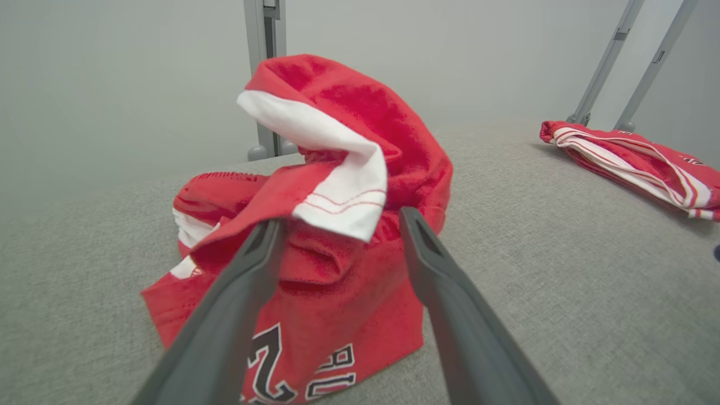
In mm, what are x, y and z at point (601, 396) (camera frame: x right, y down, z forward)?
(117, 95, 141)

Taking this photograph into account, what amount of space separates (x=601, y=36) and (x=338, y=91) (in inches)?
43.69

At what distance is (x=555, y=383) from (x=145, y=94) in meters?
0.59

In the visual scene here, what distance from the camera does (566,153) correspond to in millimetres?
375

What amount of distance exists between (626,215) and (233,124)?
576 millimetres

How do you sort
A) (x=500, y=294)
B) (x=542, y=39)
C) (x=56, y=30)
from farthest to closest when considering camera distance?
(x=542, y=39) > (x=56, y=30) > (x=500, y=294)

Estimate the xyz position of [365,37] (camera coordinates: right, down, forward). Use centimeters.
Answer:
(1.1, -32.7, 56.9)

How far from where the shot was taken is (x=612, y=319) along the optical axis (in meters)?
0.18

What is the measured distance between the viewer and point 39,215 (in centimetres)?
21.7

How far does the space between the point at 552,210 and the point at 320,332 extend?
0.25 meters

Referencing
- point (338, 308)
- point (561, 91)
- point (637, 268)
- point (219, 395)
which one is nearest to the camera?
point (219, 395)

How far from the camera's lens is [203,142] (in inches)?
20.85

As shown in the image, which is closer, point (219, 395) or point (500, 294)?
point (219, 395)

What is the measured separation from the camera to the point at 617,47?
88.4 cm

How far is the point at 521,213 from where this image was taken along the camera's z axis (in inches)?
9.93

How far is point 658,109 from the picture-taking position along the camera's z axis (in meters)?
0.88

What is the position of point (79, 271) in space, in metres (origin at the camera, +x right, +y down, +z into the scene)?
(-0.172, 0.043, 0.171)

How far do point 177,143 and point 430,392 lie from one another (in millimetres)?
551

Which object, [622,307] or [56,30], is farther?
[56,30]

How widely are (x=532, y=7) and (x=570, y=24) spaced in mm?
173

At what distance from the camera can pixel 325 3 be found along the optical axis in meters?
0.50

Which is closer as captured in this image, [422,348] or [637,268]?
[422,348]

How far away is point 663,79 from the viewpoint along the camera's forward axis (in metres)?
0.84
